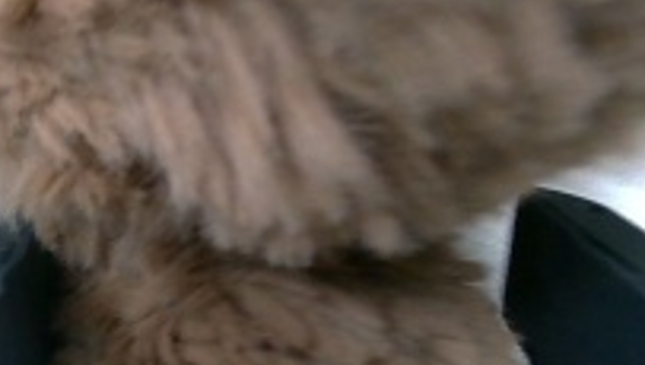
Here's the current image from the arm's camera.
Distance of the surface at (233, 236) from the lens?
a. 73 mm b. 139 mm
a
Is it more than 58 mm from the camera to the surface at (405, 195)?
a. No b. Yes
b
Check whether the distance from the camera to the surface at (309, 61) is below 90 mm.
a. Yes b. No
a
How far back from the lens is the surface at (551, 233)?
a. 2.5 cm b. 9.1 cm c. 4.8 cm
b
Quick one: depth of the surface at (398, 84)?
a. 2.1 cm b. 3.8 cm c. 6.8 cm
c
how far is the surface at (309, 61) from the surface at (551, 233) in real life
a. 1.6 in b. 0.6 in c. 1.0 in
a
